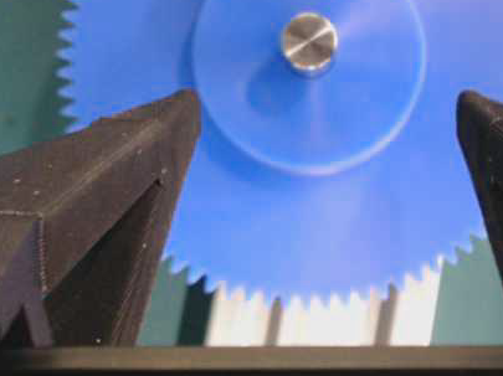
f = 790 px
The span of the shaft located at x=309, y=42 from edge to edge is 10 millimetres.
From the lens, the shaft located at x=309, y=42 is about 144 millimetres away.
